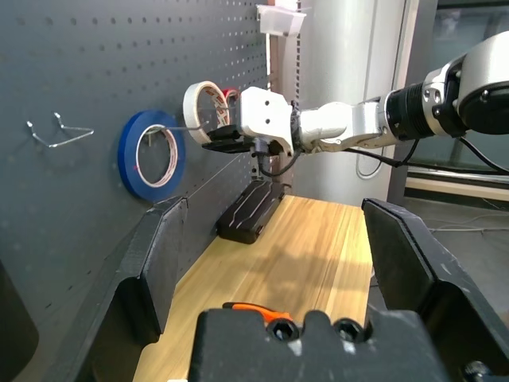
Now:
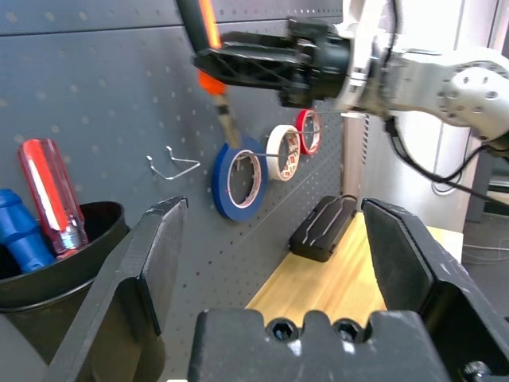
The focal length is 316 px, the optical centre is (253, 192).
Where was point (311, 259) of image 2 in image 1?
[238, 242]
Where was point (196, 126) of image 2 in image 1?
[94, 94]
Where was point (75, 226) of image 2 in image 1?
out of view
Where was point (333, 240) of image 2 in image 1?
[260, 222]
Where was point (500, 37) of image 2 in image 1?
[410, 32]
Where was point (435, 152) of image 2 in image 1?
hidden
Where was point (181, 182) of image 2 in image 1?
[77, 155]
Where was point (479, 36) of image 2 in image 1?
[392, 30]
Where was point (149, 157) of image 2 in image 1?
[30, 124]
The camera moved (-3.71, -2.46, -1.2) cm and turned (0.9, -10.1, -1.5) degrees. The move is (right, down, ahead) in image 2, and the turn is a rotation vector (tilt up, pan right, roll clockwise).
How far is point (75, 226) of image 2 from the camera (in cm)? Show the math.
In image 1: out of view, so can't triangulate
Depth by eye ≈ 20.9 cm
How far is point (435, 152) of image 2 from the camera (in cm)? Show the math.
In image 1: hidden, so can't triangulate
Depth by eye ≈ 99.5 cm
